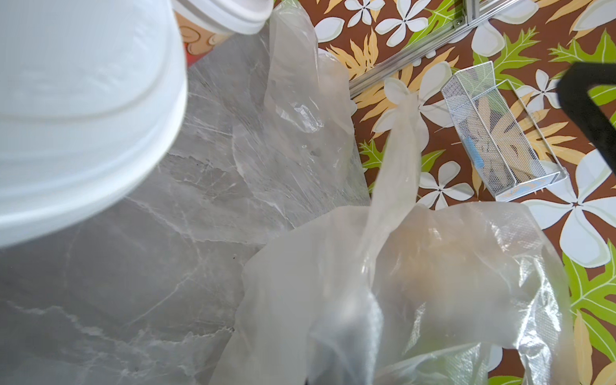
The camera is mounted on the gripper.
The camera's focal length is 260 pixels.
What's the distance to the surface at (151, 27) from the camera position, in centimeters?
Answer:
It's 5.9 centimeters away.
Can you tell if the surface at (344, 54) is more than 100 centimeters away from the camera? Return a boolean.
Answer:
False
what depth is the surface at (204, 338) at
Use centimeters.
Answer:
About 23.5 centimeters from the camera.
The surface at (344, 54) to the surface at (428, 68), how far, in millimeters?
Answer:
About 245 millimeters.
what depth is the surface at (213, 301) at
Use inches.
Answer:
Maybe 9.9 inches.
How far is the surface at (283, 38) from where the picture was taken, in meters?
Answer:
Estimated at 0.455 meters.
